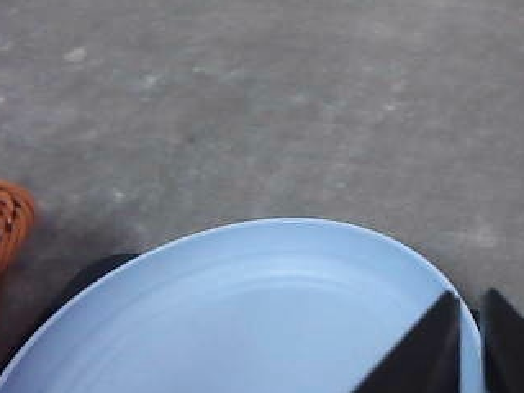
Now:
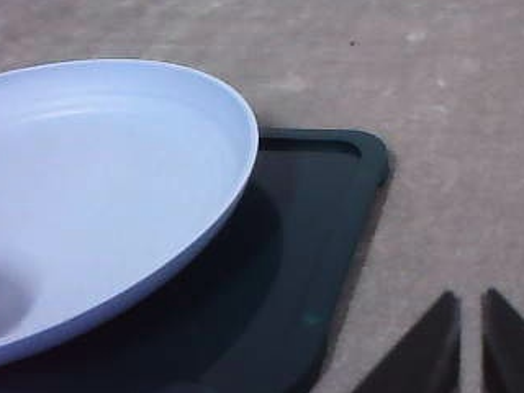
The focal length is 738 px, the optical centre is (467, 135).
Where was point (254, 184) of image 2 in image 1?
hidden
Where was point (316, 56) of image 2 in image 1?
[503, 195]
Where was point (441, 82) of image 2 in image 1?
out of view
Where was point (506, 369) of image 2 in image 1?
on the gripper
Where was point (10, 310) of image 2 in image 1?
out of view
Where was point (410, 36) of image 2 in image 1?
out of view
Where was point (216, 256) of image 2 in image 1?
out of view
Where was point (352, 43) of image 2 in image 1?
out of view
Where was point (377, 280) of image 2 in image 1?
out of view
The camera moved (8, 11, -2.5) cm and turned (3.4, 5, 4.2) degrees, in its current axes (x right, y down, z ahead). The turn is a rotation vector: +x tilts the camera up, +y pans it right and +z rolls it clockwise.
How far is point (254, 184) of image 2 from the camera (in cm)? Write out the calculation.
Same point in image 1: hidden, so can't triangulate
Depth by eye ≈ 34.5 cm
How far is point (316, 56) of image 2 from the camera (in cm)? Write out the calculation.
Same point in image 1: (503, 195)
Lens distortion: small
Corrected for the turn = (503, 195) rotated by (-3.4, -5, -4.2) degrees = (445, 239)
Shift in y = 239 - 56 = 183 px
Pixels from centre = 239 - 135 = 104 px
Depth = (focal length × move down - pixels from centre × move ahead) / shift = (738 × 11 - 104 × (-2.5)) / 183 = (8118 - (-260)) / 183 = 8378 / 183 = 45.8 cm
